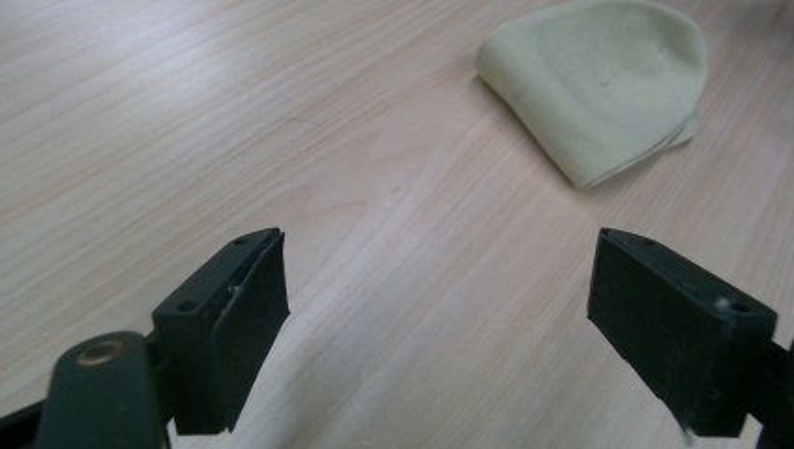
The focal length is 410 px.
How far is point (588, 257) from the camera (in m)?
0.162
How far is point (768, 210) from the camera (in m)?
0.184
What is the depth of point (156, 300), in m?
0.137
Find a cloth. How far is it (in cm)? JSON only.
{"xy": [600, 79], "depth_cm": 19.1}
